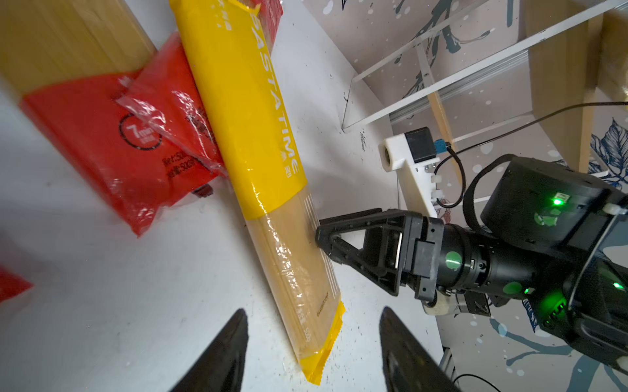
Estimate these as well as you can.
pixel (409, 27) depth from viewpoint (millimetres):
560
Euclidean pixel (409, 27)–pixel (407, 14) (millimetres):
38
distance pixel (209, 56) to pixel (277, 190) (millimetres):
97
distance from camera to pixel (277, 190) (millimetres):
174
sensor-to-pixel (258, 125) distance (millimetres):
165
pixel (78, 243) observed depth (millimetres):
116
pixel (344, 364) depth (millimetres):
258
